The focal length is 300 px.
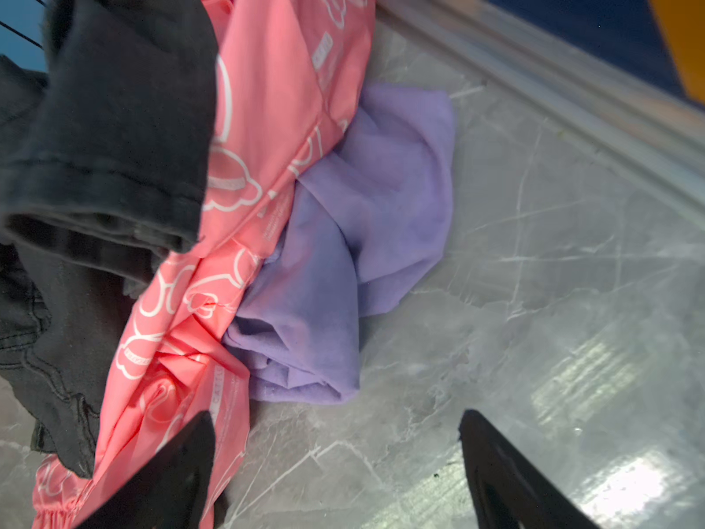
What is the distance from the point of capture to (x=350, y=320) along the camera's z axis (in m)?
0.15

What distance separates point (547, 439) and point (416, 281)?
0.09 meters

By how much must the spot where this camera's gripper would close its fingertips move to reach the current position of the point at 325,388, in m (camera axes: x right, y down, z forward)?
(-0.010, 0.018, 0.075)

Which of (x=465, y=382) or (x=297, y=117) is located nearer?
(x=297, y=117)

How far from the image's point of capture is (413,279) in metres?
0.17

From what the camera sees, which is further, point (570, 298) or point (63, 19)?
point (570, 298)

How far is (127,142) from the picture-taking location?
0.288 ft

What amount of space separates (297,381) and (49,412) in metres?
0.23

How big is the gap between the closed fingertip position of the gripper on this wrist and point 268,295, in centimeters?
7.6

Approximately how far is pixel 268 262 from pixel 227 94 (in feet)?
0.29

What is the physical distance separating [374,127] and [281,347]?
0.13 metres

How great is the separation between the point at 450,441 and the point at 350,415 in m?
0.06

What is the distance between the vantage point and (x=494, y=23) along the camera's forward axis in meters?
0.18

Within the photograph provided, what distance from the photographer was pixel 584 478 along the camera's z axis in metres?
0.14

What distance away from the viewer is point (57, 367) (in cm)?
17.8

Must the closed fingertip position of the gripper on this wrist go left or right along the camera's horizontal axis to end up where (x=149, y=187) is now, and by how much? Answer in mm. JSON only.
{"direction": "left", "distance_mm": 56}

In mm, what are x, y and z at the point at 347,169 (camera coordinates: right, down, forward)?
(-3, -47, 158)

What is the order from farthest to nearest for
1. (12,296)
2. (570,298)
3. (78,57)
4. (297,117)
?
(12,296) → (570,298) → (297,117) → (78,57)

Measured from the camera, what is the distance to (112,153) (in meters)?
0.08

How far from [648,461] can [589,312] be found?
6.0cm

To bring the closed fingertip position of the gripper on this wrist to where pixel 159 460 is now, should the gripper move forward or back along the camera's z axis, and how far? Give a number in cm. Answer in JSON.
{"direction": "back", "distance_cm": 2.4}

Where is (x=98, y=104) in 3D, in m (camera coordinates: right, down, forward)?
(-0.079, -0.047, 0.087)

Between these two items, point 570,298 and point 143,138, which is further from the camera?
point 570,298

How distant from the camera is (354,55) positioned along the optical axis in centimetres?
15.5

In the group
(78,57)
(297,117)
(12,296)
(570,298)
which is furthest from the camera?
(12,296)

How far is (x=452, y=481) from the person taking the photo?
16.2 cm

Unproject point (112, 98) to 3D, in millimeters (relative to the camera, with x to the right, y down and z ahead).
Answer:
(-77, -50, 90)
